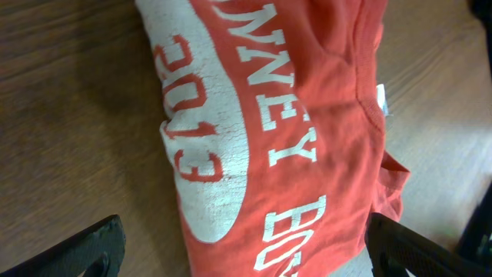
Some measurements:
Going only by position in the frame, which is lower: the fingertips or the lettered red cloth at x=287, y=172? the fingertips
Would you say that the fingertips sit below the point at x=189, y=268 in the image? no
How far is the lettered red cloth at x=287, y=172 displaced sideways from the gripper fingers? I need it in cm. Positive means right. 2.4
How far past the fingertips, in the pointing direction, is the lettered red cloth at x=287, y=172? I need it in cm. 4.7
